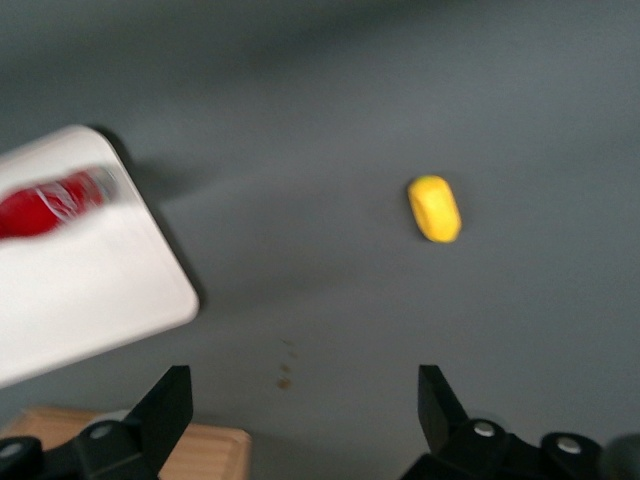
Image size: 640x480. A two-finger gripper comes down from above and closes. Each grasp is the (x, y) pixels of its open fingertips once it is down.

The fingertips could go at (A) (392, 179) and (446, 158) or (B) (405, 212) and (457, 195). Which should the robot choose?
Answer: B

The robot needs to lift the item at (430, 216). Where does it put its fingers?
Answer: [[406, 217], [458, 196]]

